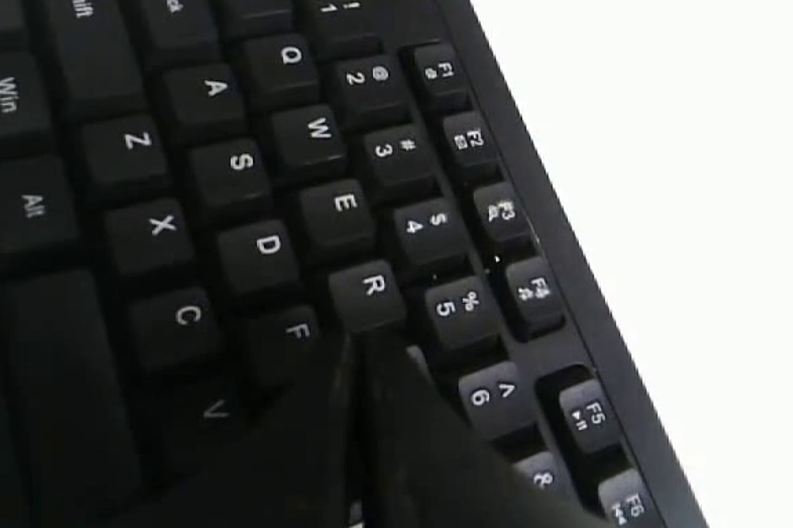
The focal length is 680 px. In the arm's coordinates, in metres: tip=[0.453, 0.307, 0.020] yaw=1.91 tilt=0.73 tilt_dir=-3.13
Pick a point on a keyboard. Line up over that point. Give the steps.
Keyboard: pixel (210, 145)
Spot straight below the gripper: (336, 420)
Error right in the picture: about -0.028 m
Error up in the picture: about 0.056 m
Picture right, in the arm's axes = (cos(yaw), sin(yaw)) = (cos(1.91), sin(1.91)) = (-0.333, 0.943)
Picture up, in the arm's axes = (-sin(yaw), cos(yaw)) = (-0.943, -0.333)
Move = error right * picture right + error up * picture up = -0.028 * (-0.333, 0.943) + 0.056 * (-0.943, -0.333) = (-0.043, -0.045) m
New position = tip + move = (0.453, 0.307) + (-0.043, -0.045) = (0.410, 0.262) m
Length of the move = sqrt((-0.043)^2 + (-0.045)^2) = 0.062 m
Already lined up (within 0.02 m)? 0.062 >= 0.02, so no
